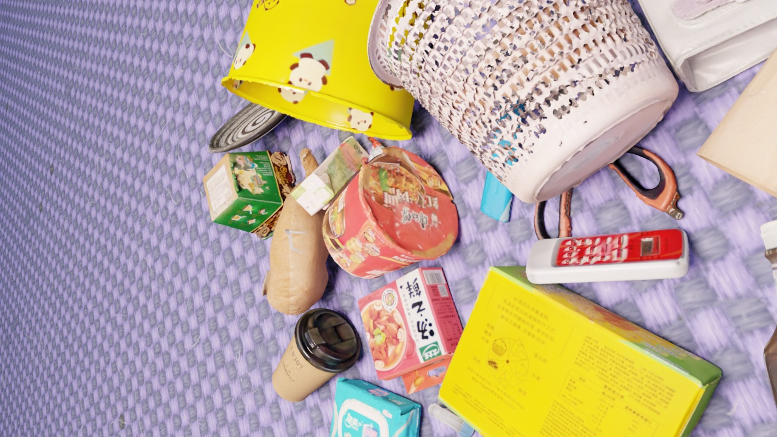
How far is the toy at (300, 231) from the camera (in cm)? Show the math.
Edges: (310, 150), (281, 313)
Actual span across the line of sight ≈ 22.3 cm
Span in the image = √((310 - 281)² + (313 - 150)²) = 166 px
Focal length ≈ 560 px
Depth = focal length × actual span / span in the image = 560 × 22.3 / 166 = 75.2 cm
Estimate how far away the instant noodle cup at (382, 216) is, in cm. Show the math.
Edges: (423, 159), (351, 274)
Actual span across the line of sight ≈ 15.9 cm
Span in the image = √((423 - 351)² + (274 - 159)²) = 136 px
Depth = focal length × actual span / span in the image = 560 × 15.9 / 136 = 65.5 cm
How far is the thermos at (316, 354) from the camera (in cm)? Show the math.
Edges: (271, 380), (353, 325)
Actual span across the line of sight ≈ 13.4 cm
Span in the image = √((353 - 271)² + (380 - 325)²) = 99 px
Depth = focal length × actual span / span in the image = 560 × 13.4 / 99 = 75.8 cm
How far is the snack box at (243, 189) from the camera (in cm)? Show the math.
Edges: (203, 185), (295, 185)
Actual span across the line of sight ≈ 14.2 cm
Span in the image = 295 - 203 = 92 px
Depth = focal length × actual span / span in the image = 560 × 14.2 / 92 = 86.4 cm
